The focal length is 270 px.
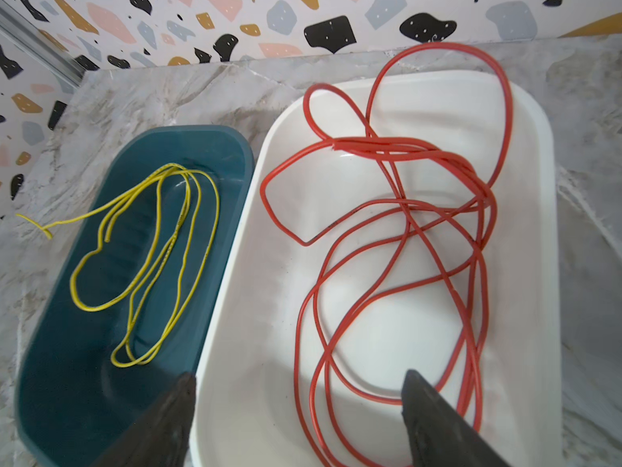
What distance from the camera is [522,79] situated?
0.712ft

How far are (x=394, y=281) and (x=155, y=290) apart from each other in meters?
0.23

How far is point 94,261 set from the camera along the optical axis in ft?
0.79

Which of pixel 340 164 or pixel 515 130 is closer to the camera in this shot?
pixel 515 130

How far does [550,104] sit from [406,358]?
0.20 metres

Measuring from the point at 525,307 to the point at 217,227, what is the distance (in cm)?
23.6

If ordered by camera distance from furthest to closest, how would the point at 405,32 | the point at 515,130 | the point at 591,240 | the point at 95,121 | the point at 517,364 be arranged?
the point at 95,121 > the point at 405,32 > the point at 591,240 > the point at 515,130 > the point at 517,364

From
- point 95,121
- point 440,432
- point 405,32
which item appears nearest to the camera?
point 440,432

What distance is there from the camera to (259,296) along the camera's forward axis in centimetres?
19.3

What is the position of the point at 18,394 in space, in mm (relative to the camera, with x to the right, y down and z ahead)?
(-222, 114, 194)

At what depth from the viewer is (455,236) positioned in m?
0.19

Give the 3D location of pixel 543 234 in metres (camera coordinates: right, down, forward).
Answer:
(0.101, 0.000, 0.123)

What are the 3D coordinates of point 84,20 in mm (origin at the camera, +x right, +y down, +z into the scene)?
(-340, -299, 385)

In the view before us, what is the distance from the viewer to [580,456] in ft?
0.48

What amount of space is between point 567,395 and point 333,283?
14.1 centimetres

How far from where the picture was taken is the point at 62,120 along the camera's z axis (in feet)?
1.48

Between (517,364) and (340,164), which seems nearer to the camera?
(517,364)

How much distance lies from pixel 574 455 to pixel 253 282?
0.638 feet

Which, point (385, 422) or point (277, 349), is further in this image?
point (277, 349)

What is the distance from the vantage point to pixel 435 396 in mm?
80

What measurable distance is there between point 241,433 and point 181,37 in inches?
17.32

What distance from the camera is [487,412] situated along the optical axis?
0.504 feet

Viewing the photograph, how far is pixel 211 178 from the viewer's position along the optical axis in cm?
27.1
